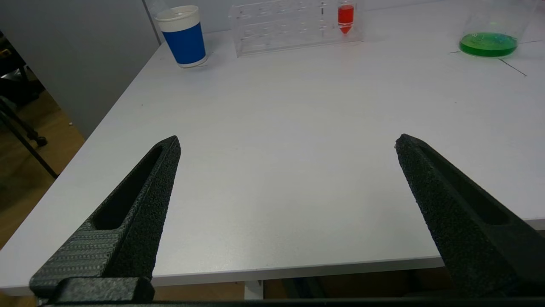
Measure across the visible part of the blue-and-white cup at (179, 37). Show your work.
Physical span ≈ 7.0 cm
Edge pixels: (165, 40), (202, 33)
Apparent span = √((202 − 165)² + (40 − 33)²) = 38 px
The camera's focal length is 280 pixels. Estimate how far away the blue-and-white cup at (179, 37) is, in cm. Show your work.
Depth = focal length × physical span / apparent span = 280 × 7.0 / 38 = 51.6 cm
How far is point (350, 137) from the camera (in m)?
0.32
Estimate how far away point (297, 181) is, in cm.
28.4
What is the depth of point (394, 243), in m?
0.22
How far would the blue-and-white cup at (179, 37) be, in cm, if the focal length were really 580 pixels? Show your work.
Depth = focal length × physical span / apparent span = 580 × 7.0 / 38 = 106.8 cm
